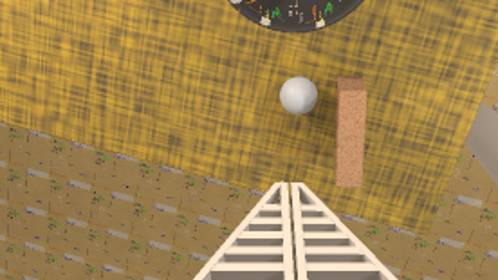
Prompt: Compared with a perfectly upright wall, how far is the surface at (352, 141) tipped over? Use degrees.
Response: about 90 deg

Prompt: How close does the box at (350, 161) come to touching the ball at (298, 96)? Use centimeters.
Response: about 2.1 cm

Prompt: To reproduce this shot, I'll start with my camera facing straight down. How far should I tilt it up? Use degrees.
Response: about 24 deg

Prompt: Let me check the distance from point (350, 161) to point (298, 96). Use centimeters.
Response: about 8.2 cm

